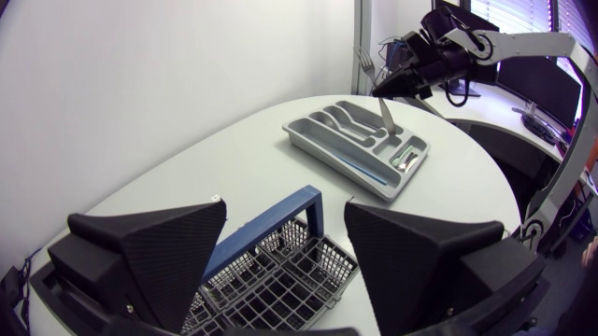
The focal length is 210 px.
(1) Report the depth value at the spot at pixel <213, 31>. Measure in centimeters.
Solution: 56.1 centimeters.
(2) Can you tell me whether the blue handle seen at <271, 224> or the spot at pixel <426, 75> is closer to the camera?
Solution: The blue handle seen at <271, 224>.
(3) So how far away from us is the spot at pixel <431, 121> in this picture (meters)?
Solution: 0.700 meters.
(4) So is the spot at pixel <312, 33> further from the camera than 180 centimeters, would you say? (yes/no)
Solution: No.
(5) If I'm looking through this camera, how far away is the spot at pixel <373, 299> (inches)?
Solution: 2.6 inches.
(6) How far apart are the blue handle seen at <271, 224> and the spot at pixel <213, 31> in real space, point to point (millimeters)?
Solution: 639 millimeters.
